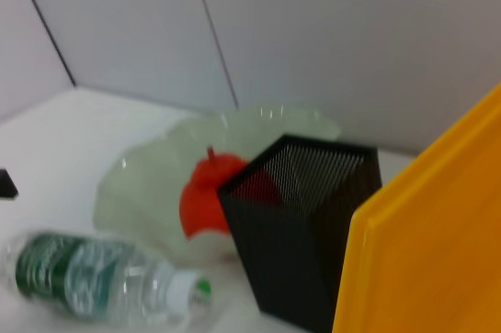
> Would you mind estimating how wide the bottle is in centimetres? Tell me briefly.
Around 6.0 cm across.
